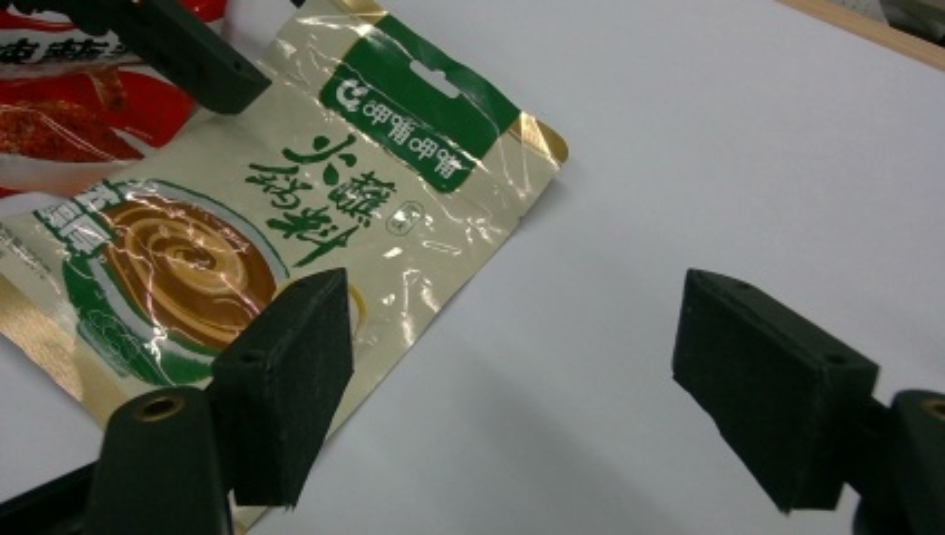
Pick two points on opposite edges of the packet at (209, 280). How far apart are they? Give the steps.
Physical size ≈ 17.2 cm
Endpoints: (90, 412), (426, 42)
Apparent size = √((426 − 90)² + (412 − 42)²) = 500 px
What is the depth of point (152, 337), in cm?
13.4
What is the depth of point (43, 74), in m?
0.197
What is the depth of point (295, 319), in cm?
7.3
